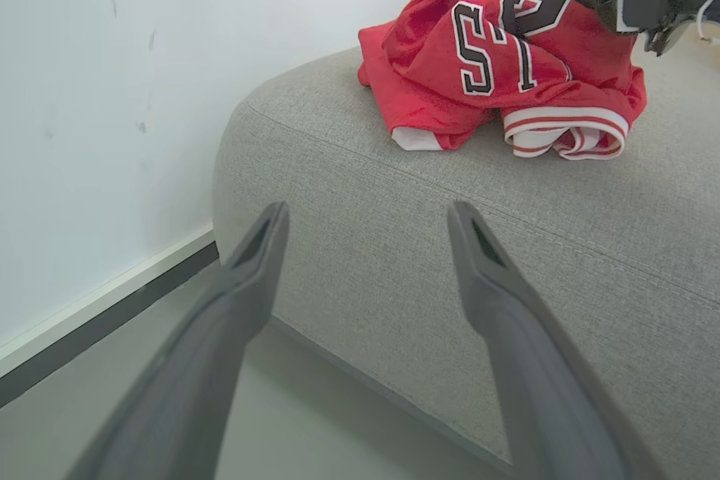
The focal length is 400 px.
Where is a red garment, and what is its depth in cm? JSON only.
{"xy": [490, 46], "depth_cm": 27.4}
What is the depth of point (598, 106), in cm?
27.6
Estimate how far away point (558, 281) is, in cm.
27.2
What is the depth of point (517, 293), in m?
0.088
